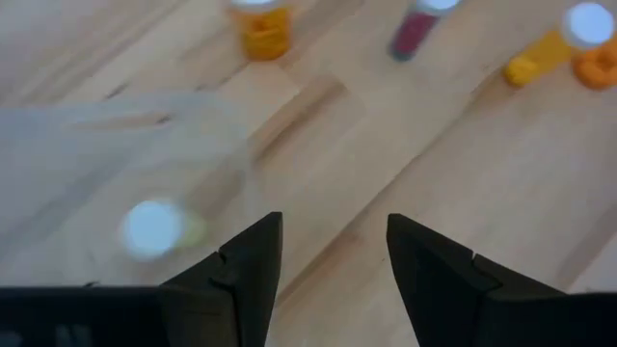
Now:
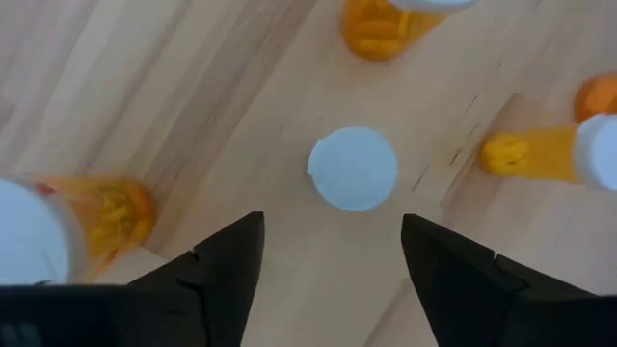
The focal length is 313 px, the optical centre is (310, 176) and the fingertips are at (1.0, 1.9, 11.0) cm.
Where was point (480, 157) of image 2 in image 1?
[504, 74]
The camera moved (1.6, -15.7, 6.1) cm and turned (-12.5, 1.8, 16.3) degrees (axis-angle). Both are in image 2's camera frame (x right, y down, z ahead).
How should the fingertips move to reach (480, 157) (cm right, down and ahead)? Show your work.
Match in image 1: (504, 74)
Lens distortion: small
With the camera's turn undone = (504, 74) rotated by (12.5, -1.8, -16.3) degrees = (463, -62)
Disparity in y = -62 - 157 = -219 px
Pixels from centre = -62 - 176 = -238 px
Depth = (focal length * move down - pixels from centre * move ahead) / disparity = (313 * (-15.7) - (-238) * 6.1) / (-219) = (-4914.1 - (-1451.8)) / (-219) = -3462.3 / (-219) = 15.8 cm
Right of the camera = (x - centre x) * depth / focal length = (480 - 310) * 15.8 / 313 = 8.6 cm
Down from the camera = (y - centre y) * depth / focal length = (157 - 176) * 15.8 / 313 = -1.0 cm
Offset = (right, down, depth) - fingertips = (8.6, -1.0, 15.8) - (1.0, 1.9, 11.0) = (7.6, -2.9, 4.8) cm
Between the fingers? no
